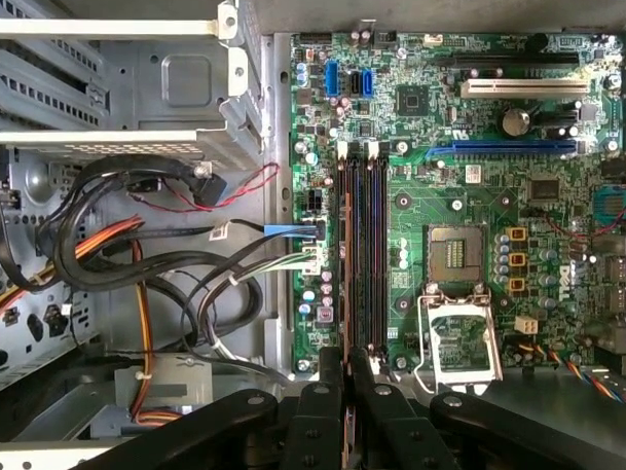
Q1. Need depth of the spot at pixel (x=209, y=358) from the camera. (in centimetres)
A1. 24.4

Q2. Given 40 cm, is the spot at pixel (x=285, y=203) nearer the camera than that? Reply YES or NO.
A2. YES

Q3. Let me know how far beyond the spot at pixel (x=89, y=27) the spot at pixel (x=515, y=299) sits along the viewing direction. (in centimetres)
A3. 15.3

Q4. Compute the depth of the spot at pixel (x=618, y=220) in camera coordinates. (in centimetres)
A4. 28.8

